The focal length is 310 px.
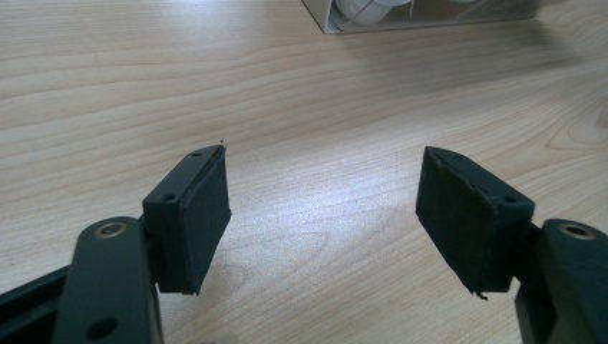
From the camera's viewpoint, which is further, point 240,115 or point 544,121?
point 544,121

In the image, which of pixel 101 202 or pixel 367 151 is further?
pixel 367 151

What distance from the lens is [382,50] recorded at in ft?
0.756

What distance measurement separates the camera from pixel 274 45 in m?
0.206

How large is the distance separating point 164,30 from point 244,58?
0.169 feet

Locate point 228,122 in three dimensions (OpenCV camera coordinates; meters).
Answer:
(-0.040, -0.026, 0.165)

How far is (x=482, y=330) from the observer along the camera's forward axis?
137mm

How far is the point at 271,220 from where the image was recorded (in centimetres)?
14.2

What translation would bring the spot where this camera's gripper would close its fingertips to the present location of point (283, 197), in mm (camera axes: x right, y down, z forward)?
(-20, 10, 38)

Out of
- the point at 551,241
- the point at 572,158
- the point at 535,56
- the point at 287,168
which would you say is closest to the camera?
the point at 551,241

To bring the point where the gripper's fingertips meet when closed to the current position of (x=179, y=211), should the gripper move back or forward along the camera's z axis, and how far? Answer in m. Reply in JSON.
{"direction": "back", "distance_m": 0.041}

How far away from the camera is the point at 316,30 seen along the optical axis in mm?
226

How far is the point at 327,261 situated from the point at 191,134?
3.59 inches

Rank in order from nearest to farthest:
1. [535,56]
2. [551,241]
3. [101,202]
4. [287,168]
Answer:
[551,241] → [101,202] → [287,168] → [535,56]

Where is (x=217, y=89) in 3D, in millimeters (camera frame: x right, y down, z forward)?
(-49, -47, 176)

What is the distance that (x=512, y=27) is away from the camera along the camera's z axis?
301 mm

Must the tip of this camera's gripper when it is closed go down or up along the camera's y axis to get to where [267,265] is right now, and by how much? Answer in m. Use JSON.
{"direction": "down", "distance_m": 0.038}

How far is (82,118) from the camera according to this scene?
0.148 meters

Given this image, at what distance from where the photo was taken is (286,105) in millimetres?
181

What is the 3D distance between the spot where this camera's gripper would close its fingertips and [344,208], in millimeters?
46

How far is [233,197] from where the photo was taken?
0.473 ft

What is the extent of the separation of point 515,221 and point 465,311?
0.089 meters

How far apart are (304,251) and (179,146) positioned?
78 mm

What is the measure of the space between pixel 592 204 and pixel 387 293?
16.0 centimetres

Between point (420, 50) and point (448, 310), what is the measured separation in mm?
190

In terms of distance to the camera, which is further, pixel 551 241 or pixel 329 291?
pixel 329 291

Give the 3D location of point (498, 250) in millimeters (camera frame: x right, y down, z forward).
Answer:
(46, 19, 74)
